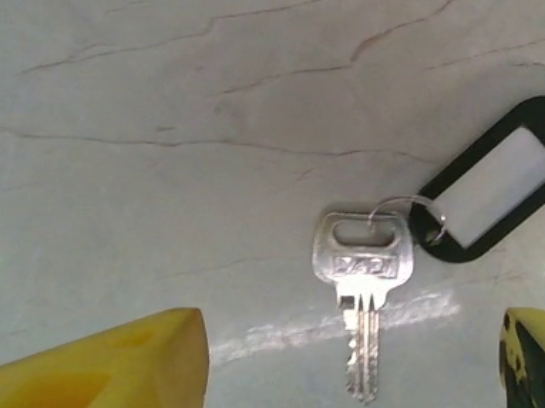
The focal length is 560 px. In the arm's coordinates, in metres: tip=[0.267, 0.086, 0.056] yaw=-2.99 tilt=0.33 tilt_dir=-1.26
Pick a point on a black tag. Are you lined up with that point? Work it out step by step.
Black tag: pixel (510, 179)
Where the gripper would land: (361, 245)
Offset right in the image ≈ 0.036 m
Offset up in the image ≈ 0.017 m
Image right, in the arm's axes = (cos(yaw), sin(yaw)) = (cos(-2.99), sin(-2.99)) = (-0.989, -0.151)
Image up, in the arm's axes = (-sin(yaw), cos(yaw)) = (0.151, -0.989)
Move = offset right * image right + offset up * image up = 0.036 * (-0.989, -0.151) + 0.017 * (0.151, -0.989) = (-0.033, -0.022) m
Goal = tip + move = (0.267, 0.086) + (-0.033, -0.022) = (0.234, 0.064) m
Distance to move = sqrt((-0.033)^2 + (-0.022)^2) = 0.040 m
Lined up (within 0.02 m)? 0.040 >= 0.02, so no
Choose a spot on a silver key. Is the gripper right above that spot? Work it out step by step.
Silver key: pixel (362, 275)
Where the gripper would land: (361, 245)
Offset right in the image ≈ 0.000 m
Offset up in the image ≈ -0.007 m
Image right, in the arm's axes = (cos(yaw), sin(yaw)) = (cos(-2.99), sin(-2.99)) = (-0.989, -0.151)
Image up, in the arm's axes = (-sin(yaw), cos(yaw)) = (0.151, -0.989)
Move = offset right * image right + offset up * image up = 0.000 * (-0.989, -0.151) + (-0.007) * (0.151, -0.989) = (-0.001, 0.007) m
Goal = tip + move = (0.267, 0.086) + (-0.001, 0.007) = (0.266, 0.093) m
Distance to move = sqrt((-0.001)^2 + 0.007^2) = 0.007 m
Lined up (within 0.02 m)? 0.007 < 0.02, so yes
